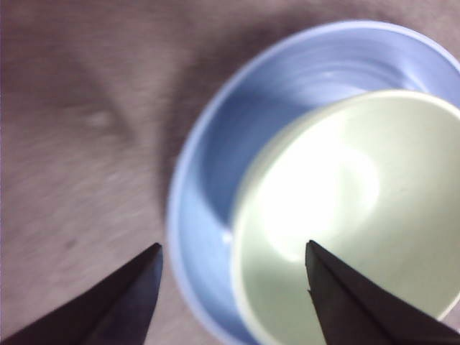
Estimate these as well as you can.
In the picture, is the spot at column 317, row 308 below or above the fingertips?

Below

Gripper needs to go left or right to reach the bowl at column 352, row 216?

Right

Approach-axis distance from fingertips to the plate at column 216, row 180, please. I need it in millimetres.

About 60 millimetres

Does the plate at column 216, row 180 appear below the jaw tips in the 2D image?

No

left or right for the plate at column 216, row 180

Left

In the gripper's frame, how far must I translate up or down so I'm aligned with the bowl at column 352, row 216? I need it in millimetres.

Down 29 millimetres

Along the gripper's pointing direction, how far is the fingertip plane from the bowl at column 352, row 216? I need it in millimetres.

About 81 millimetres

